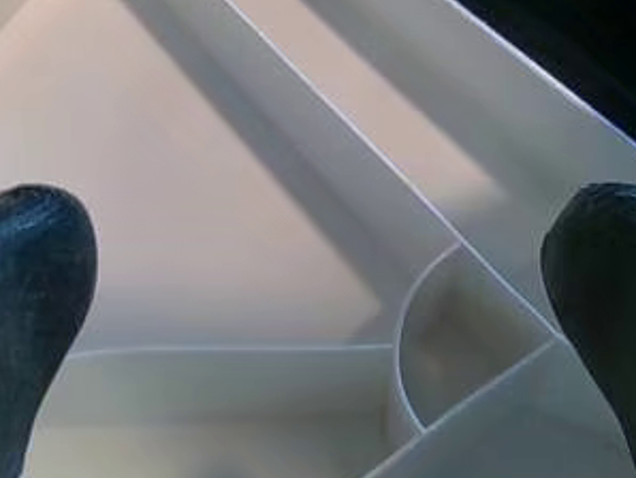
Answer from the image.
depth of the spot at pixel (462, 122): 8.6 inches.
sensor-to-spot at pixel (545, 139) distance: 8.1 inches.
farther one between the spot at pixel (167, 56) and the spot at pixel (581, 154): The spot at pixel (167, 56).
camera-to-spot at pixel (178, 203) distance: 8.2 inches.
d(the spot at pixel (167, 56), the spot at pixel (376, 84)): 2.3 inches.
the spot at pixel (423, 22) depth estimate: 8.9 inches.
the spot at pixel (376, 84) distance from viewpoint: 9.0 inches.
